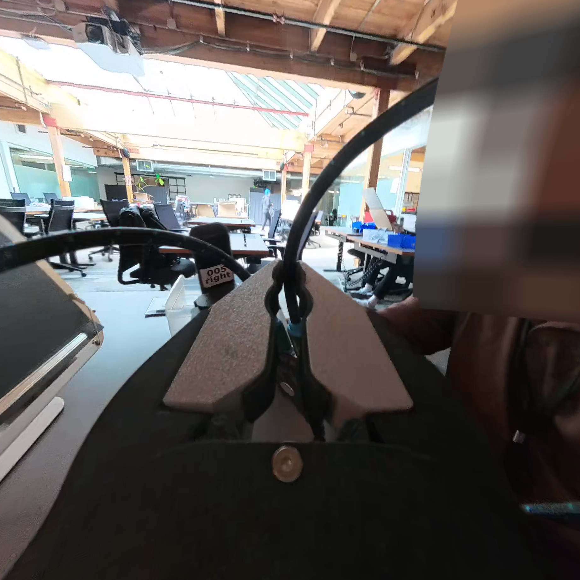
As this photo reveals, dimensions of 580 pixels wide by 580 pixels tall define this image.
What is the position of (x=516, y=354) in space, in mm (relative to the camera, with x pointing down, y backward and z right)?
(88, -344, 305)

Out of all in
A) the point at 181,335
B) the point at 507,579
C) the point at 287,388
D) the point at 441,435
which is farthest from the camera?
the point at 287,388

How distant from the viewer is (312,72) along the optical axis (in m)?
3.714

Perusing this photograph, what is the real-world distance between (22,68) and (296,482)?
744.4cm

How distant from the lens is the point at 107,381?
40.4 cm

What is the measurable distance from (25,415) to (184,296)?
429 millimetres

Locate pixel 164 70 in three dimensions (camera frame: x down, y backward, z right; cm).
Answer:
(-375.2, -432.3, -215.4)

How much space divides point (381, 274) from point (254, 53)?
3.565 m

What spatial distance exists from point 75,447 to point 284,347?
0.286 metres

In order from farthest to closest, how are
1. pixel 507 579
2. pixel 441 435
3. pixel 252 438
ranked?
pixel 252 438, pixel 441 435, pixel 507 579

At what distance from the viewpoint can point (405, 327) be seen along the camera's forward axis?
1.529ft

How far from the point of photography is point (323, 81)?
3799 millimetres

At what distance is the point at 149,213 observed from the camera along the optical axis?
208.0cm

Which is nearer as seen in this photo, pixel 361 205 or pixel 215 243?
pixel 215 243

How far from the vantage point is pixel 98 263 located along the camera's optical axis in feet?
13.316

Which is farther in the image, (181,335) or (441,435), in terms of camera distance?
(181,335)

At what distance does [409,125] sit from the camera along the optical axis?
15.695 feet

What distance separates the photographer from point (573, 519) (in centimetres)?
26.3

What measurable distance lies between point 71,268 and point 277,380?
420.7 centimetres

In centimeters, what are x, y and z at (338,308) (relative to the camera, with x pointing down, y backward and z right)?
(0.7, -9.6, 1.8)

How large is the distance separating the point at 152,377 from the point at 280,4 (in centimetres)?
469.3

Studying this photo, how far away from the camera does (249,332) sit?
8.6 cm

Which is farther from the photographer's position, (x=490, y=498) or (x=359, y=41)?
(x=359, y=41)
